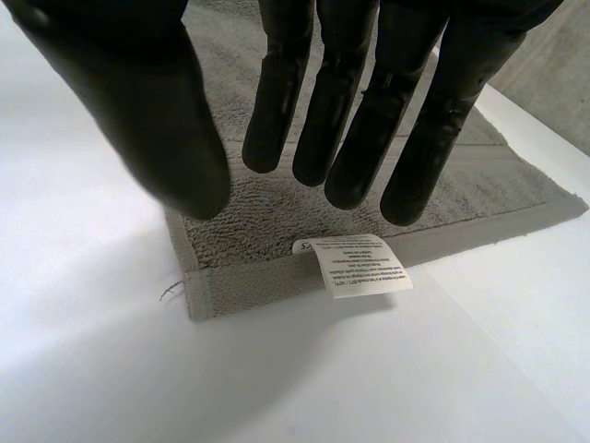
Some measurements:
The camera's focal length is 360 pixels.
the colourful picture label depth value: No colourful picture label in this image
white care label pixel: [355, 263]
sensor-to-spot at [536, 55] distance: 586 mm
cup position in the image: Can't see any cup
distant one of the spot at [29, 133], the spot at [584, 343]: The spot at [584, 343]
